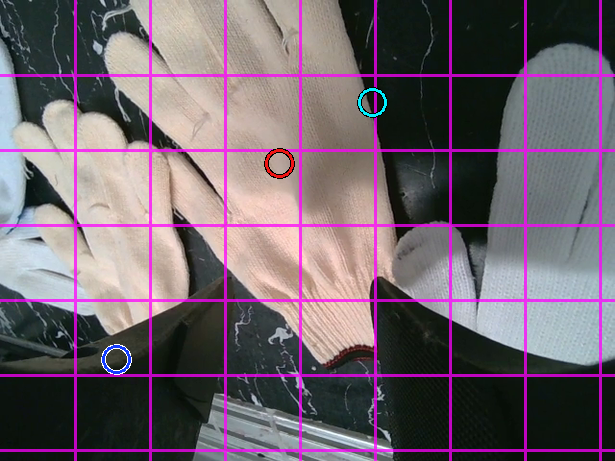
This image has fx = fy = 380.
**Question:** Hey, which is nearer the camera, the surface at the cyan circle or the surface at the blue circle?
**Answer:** surface at the blue circle

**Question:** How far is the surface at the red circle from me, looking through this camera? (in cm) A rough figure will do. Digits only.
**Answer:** 17

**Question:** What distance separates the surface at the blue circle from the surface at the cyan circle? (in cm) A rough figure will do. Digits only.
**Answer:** 12

